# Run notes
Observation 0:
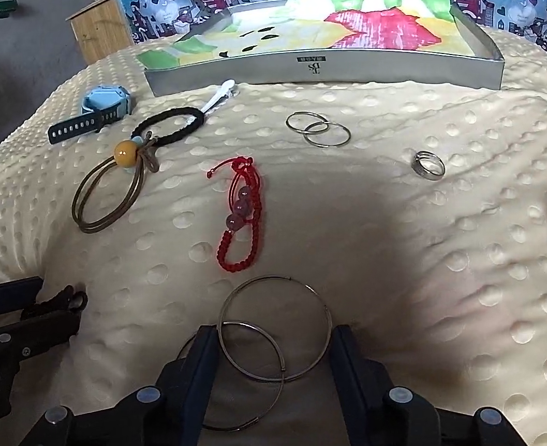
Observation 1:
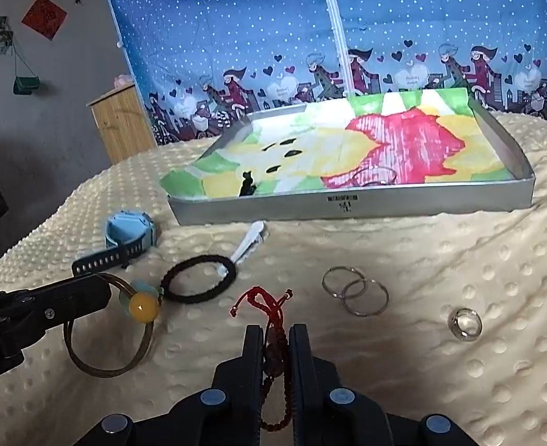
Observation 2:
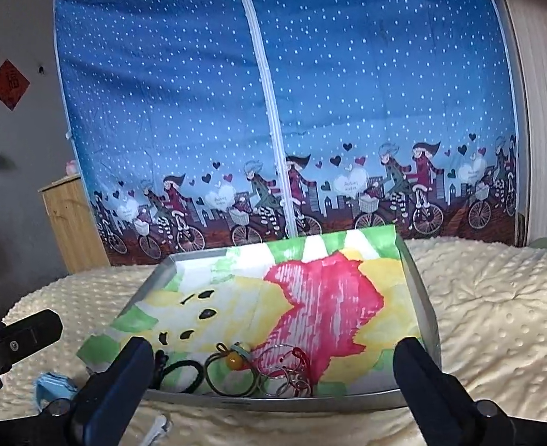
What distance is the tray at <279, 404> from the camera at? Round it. 9 inches
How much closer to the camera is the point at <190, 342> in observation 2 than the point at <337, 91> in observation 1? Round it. 20 inches
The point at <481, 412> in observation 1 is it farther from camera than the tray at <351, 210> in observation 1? nope
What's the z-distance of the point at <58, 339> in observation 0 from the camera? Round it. 5 inches
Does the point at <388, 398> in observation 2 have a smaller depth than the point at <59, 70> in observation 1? yep
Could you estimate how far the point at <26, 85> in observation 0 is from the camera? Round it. 60 inches
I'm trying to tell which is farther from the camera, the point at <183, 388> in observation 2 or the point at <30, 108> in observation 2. the point at <30, 108> in observation 2
